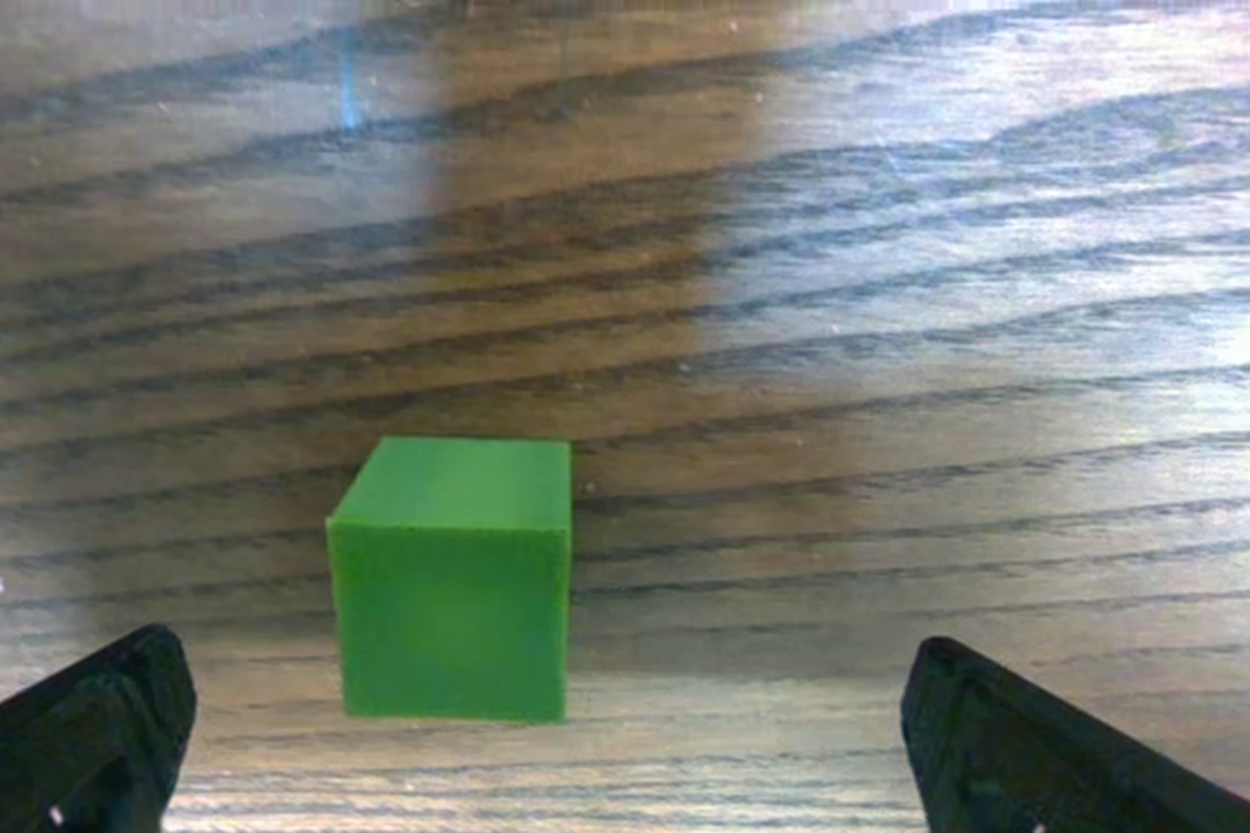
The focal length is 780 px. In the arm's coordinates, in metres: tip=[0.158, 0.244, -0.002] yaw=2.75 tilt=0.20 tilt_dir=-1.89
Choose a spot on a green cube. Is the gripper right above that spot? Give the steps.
Green cube: at (448, 579)
Going straight down, the gripper lands at: (546, 676)
Error right in the picture: about -0.011 m
Error up in the picture: about 0.019 m
Picture right, in the arm's axes = (cos(yaw), sin(yaw)) = (cos(2.75), sin(2.75)) = (-0.924, 0.382)
Picture up, in the arm's axes = (-sin(yaw), cos(yaw)) = (-0.382, -0.924)
Move = error right * picture right + error up * picture up = -0.011 * (-0.924, 0.382) + 0.019 * (-0.382, -0.924) = (0.003, -0.022) m
New position = tip + move = (0.158, 0.244) + (0.003, -0.022) = (0.161, 0.222) m
Distance to move = sqrt(0.003^2 + (-0.022)^2) = 0.022 m
Lined up (within 0.02 m)? 0.022 >= 0.02, so no
